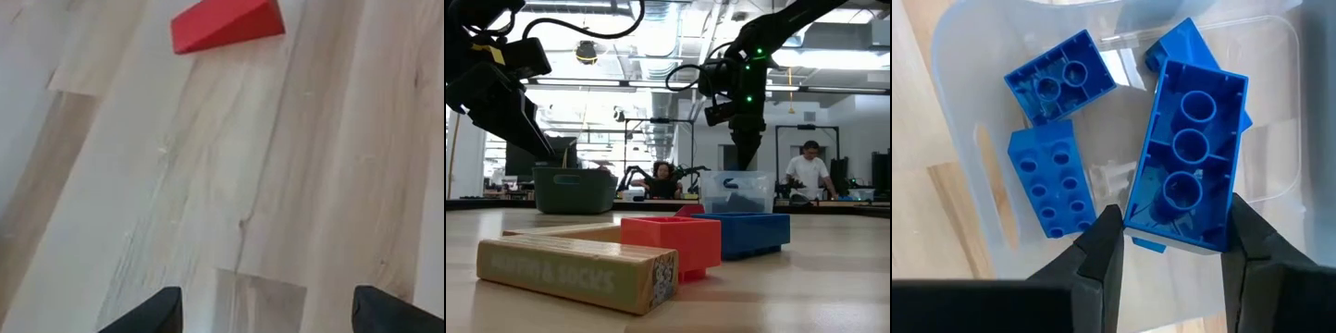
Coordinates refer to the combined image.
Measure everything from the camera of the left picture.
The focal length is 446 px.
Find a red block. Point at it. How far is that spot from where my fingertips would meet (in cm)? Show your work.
Where the fingertips would meet: pixel (267, 309), depth ~ 11.0 cm
Red block: pixel (225, 18), depth ~ 24.7 cm
Ahead = object depth - fingertip depth = 24.7 - 11.0 = 13.7 cm
Right of the fingertips ~ -1.0 cm
Down from the fingertips ~ -13.9 cm
Straight-line distance = sqrt(ahead**2 + right**2 + down**2) = sqrt(13.7**2 + (-1.0)**2 + (-13.9)**2) = 19.5 cm
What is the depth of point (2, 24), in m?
0.286
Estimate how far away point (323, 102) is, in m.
0.231
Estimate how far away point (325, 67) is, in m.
0.240
